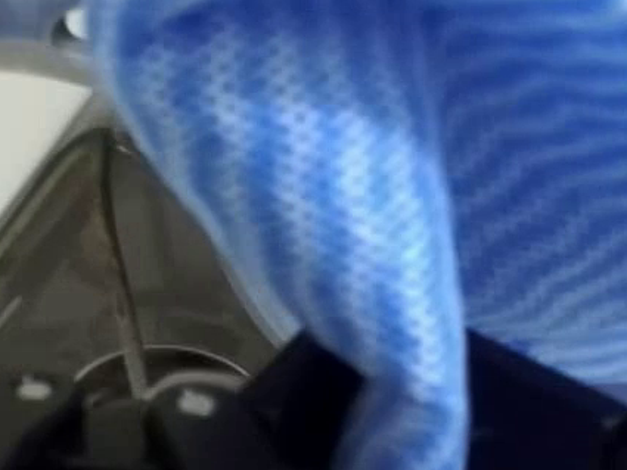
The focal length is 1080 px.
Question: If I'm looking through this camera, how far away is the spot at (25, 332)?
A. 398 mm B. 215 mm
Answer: A

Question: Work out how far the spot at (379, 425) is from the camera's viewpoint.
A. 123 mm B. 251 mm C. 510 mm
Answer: A

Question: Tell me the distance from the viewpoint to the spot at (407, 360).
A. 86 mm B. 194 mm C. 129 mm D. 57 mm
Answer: C

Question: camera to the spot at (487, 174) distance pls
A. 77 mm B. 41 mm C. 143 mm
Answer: C

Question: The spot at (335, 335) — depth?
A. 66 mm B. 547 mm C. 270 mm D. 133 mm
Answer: D

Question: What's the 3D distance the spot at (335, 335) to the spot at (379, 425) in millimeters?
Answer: 14 mm

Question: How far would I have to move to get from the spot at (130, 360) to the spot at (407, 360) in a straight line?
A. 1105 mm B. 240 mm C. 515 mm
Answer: B

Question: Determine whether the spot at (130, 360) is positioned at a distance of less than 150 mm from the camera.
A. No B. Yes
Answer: A

